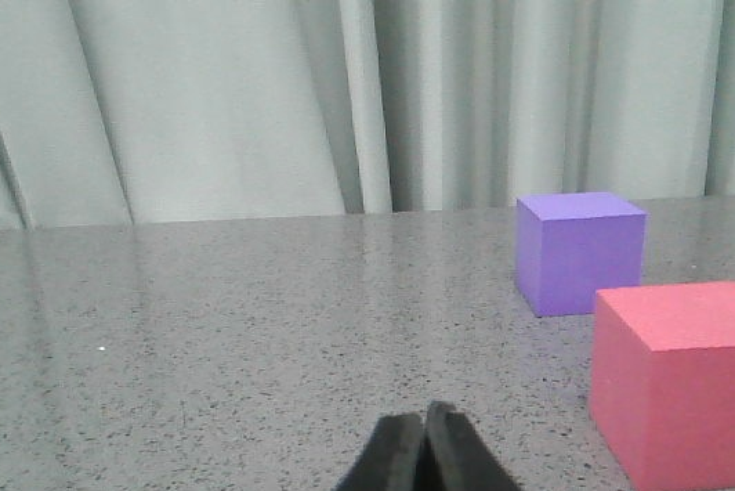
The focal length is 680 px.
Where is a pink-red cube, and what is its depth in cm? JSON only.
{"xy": [703, 372], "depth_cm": 23.1}
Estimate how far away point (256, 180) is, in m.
0.635
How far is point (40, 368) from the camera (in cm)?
36.4
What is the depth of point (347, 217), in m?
0.638
